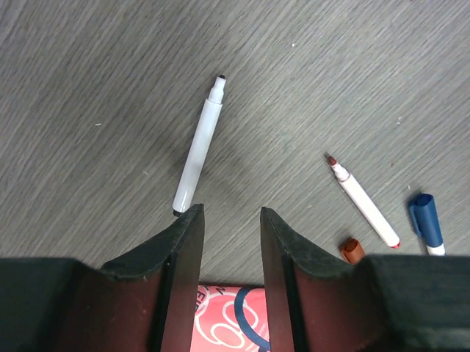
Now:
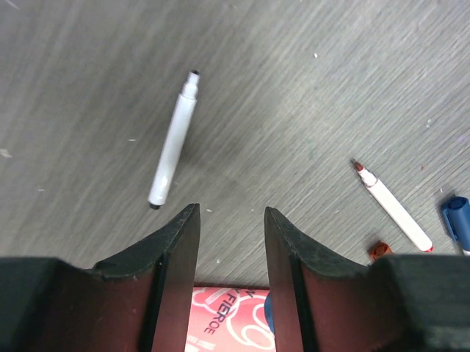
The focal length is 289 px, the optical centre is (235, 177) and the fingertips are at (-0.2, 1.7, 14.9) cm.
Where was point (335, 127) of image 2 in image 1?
[311, 119]
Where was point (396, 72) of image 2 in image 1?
[370, 67]
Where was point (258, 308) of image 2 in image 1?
[228, 305]
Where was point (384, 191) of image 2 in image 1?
[356, 186]
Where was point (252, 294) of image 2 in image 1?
[222, 291]
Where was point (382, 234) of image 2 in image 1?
[353, 230]
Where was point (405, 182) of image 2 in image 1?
[375, 179]
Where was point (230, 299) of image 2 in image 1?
[200, 296]
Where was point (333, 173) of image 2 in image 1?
[306, 167]
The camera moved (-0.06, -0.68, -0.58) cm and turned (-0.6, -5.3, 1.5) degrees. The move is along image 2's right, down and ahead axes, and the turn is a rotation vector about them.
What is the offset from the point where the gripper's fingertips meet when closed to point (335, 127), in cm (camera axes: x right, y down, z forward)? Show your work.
Same point in image 1: (311, 119)
Lens distortion: small
Corrected for the turn = (311, 119) rotated by (0.6, 5.3, -1.5) degrees = (339, 112)
Parallax in y = 112 - 127 = -15 px
Pixels from centre = 112 - 177 = -65 px
Depth = (focal length * move down - pixels from centre * move ahead) / parallax = (289 * (-0.68) - (-65) * (-0.58)) / (-15) = (-196.52 - 37.7) / (-15) = -234.22 / (-15) = 15.6 cm
Right of the camera = (x - centre x) * depth / focal length = (335 - 235) * 15.6 / 289 = 5.4 cm
Down from the camera = (y - centre y) * depth / focal length = (127 - 177) * 15.6 / 289 = -2.7 cm
From the fingertips = (right, down, depth) - fingertips = (5.4, -2.7, 15.6) - (-0.2, 1.7, 14.9) = (5.6, -4.4, 0.7) cm
Would the fingertips close on that exact spot? no
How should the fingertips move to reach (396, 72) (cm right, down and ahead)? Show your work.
Same point in image 1: (370, 67)
Lens distortion: small
Corrected for the turn = (370, 67) rotated by (0.6, 5.3, -1.5) degrees = (402, 54)
Parallax in y = 54 - 72 = -18 px
Pixels from centre = 54 - 177 = -123 px
Depth = (focal length * move down - pixels from centre * move ahead) / parallax = (289 * (-0.68) - (-123) * (-0.58)) / (-18) = (-196.52 - 71.34) / (-18) = -267.86 / (-18) = 14.9 cm
Right of the camera = (x - centre x) * depth / focal length = (396 - 235) * 14.9 / 289 = 8.3 cm
Down from the camera = (y - centre y) * depth / focal length = (72 - 177) * 14.9 / 289 = -5.4 cm
From the fingertips = (right, down, depth) - fingertips = (8.3, -5.4, 14.9) - (-0.2, 1.7, 14.9) = (8.5, -7.1, 0.0) cm
Would the fingertips close on that exact spot? no
